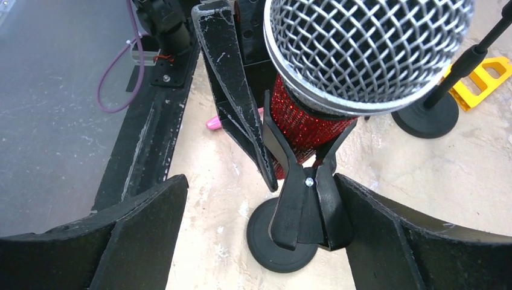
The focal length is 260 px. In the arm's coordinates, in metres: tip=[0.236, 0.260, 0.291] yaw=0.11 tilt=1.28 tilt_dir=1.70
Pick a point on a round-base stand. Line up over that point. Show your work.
Round-base stand: at (425, 123)
Where the gripper would land: (270, 246)
Error right in the picture ~ 0.265 m
Error up in the picture ~ 0.190 m
Picture right, in the arm's axes = (cos(yaw), sin(yaw)) = (cos(0.11), sin(0.11)) = (0.994, 0.110)
Picture up, in the arm's axes = (-sin(yaw), cos(yaw)) = (-0.110, 0.994)
Move = error right * picture right + error up * picture up = 0.265 * (0.994, 0.110) + 0.190 * (-0.110, 0.994) = (0.243, 0.218) m
Target = tip + move = (0.236, 0.260) + (0.243, 0.218) = (0.479, 0.478) m
Distance to move = sqrt(0.243**2 + 0.218**2) = 0.326 m
Lined up already (within 0.02 m)? 0.326 >= 0.02, so no
